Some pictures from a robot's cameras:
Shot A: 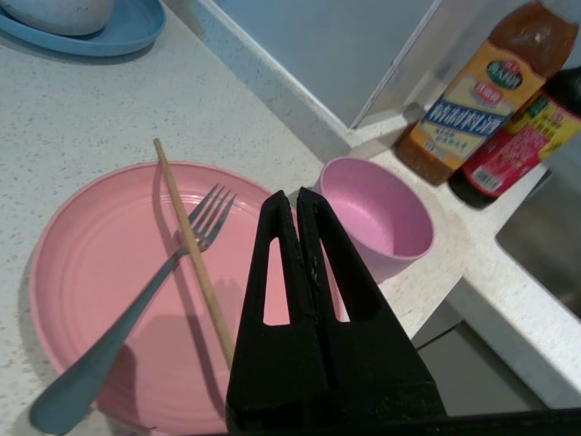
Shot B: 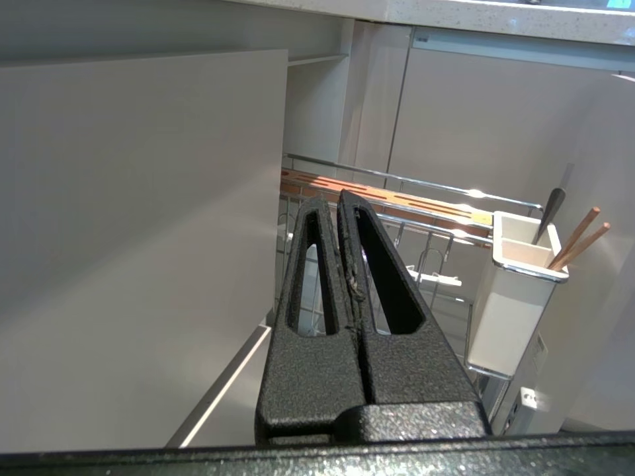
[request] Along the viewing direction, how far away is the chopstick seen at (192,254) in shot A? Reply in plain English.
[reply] The distance from the camera to the chopstick seen at (192,254) in shot A is 0.251 metres.
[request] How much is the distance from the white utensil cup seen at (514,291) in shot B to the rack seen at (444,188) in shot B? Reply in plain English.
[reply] The distance from the white utensil cup seen at (514,291) in shot B to the rack seen at (444,188) in shot B is 0.347 metres.
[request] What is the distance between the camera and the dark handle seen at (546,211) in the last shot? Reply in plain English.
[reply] The distance from the camera to the dark handle seen at (546,211) in the last shot is 0.580 metres.
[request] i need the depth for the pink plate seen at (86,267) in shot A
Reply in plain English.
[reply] The distance from the camera to the pink plate seen at (86,267) in shot A is 0.237 metres.
